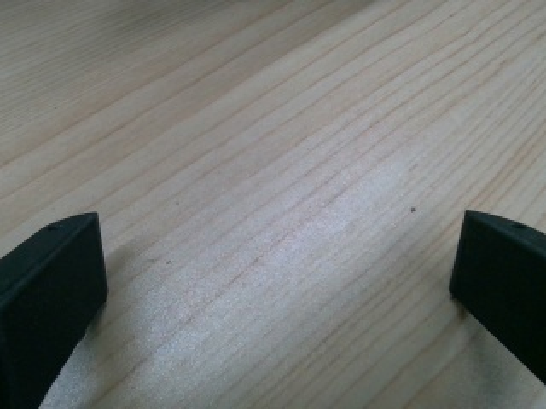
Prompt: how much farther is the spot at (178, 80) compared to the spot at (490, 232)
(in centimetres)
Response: about 6.0 cm

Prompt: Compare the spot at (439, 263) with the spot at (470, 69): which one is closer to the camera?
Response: the spot at (439, 263)

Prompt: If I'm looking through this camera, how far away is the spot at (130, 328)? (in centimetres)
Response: about 9.8 cm

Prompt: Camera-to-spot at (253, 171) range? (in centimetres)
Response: about 12.5 cm

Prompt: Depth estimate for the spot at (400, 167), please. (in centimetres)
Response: about 13.0 cm

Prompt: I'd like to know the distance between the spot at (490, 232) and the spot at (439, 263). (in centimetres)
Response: about 3.4 cm

